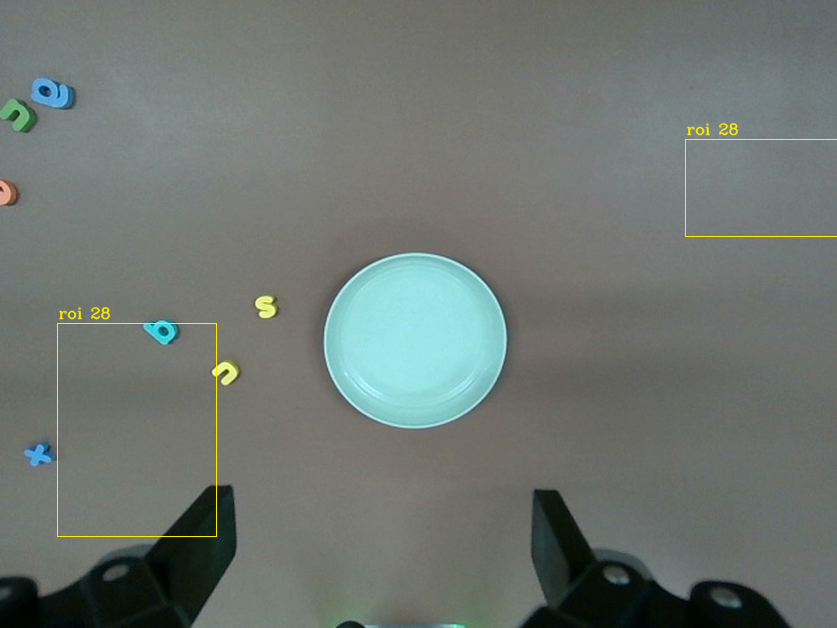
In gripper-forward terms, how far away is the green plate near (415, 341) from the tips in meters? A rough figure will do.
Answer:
Approx. 0.41 m
